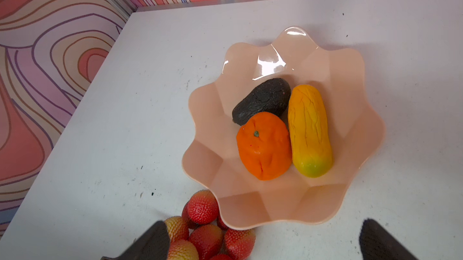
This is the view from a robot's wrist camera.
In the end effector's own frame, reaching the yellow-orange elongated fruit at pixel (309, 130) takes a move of 0.057 m right, 0.051 m down and 0.156 m forward.
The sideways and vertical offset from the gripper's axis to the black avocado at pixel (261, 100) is 0.001 m left and 0.039 m down.
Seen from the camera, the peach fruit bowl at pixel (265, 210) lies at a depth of 0.247 m.
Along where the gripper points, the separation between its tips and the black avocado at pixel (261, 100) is 0.211 m.
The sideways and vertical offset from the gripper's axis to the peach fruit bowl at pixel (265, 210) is 0.005 m right and 0.122 m down.
